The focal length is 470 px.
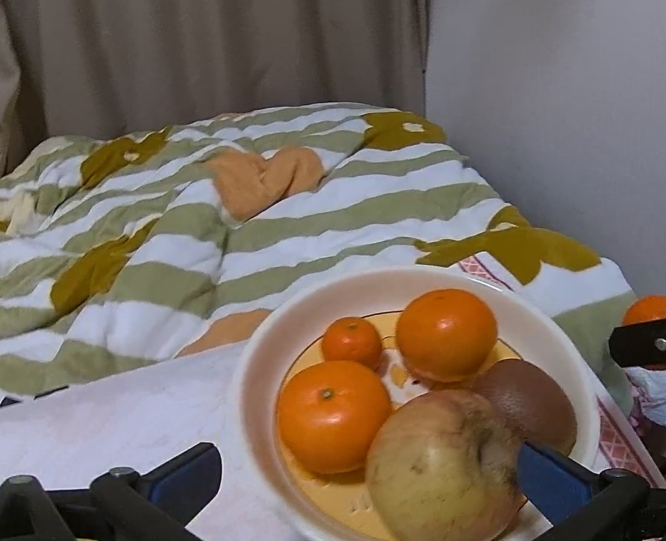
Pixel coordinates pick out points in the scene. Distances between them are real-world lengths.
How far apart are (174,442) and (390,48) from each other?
129.5 centimetres

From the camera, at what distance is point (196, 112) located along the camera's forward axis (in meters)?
1.277

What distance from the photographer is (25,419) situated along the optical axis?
0.267m

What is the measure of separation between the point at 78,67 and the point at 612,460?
1378mm

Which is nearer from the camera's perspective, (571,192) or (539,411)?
(539,411)

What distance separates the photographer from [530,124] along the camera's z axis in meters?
0.876

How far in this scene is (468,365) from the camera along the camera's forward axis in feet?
0.812

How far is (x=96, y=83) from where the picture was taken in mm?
1123

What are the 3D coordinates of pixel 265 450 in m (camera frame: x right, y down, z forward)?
(-0.035, 0.090, 0.223)

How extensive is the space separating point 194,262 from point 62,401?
14.83 inches

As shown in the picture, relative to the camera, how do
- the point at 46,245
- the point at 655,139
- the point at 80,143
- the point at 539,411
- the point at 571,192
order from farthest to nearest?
1. the point at 80,143
2. the point at 571,192
3. the point at 46,245
4. the point at 655,139
5. the point at 539,411

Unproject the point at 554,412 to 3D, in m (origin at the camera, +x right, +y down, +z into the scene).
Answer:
(0.112, 0.070, 0.210)

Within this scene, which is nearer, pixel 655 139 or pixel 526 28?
pixel 655 139

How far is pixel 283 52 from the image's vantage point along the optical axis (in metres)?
1.242

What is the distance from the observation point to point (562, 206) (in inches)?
33.24

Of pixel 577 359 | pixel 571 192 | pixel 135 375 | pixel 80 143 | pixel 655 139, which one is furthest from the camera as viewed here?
pixel 80 143

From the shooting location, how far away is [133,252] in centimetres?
68.1

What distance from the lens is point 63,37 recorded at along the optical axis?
97.8 cm

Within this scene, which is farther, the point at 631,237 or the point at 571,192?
the point at 571,192

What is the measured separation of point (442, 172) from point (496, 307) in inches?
22.78

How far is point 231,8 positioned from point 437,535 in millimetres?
1291

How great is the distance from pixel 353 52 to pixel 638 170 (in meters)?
0.926

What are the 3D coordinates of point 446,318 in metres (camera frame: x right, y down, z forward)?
(0.063, 0.026, 0.252)
